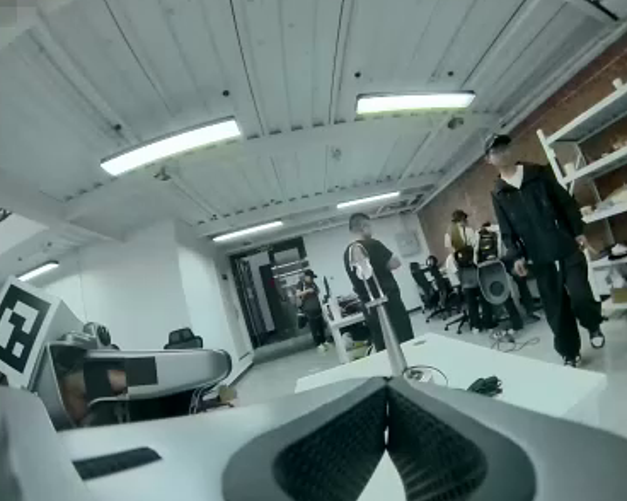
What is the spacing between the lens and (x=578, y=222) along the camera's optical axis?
94.2cm

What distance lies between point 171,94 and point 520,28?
3.149m

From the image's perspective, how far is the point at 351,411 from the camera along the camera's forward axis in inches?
3.07

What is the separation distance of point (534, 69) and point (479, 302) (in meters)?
2.942

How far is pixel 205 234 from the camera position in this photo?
4567 mm

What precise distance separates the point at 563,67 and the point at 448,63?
1340 millimetres

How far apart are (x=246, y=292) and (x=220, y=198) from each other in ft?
6.282

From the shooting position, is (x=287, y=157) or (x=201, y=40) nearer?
(x=201, y=40)

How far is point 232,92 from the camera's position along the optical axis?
2.096m

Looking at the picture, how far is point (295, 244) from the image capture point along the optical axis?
16.365 feet

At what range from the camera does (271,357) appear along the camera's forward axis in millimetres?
4837

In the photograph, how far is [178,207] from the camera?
3800 millimetres

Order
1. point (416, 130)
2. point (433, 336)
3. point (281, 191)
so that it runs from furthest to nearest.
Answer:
point (281, 191) → point (416, 130) → point (433, 336)

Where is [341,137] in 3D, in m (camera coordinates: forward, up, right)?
(2.850, 1.314, 0.283)

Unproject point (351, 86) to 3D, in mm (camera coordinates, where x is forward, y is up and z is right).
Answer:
(2237, 1591, 297)

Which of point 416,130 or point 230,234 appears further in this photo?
point 230,234

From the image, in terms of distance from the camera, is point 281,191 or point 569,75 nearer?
point 569,75

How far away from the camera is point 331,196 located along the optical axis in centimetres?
459.7

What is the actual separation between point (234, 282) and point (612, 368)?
17.899 feet

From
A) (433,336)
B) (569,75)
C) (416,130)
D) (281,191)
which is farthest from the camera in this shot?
(281,191)

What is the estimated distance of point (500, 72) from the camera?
2016mm

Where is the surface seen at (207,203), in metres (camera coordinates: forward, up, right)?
(3.997, 0.706, -1.652)

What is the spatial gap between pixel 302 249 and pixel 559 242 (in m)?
4.189
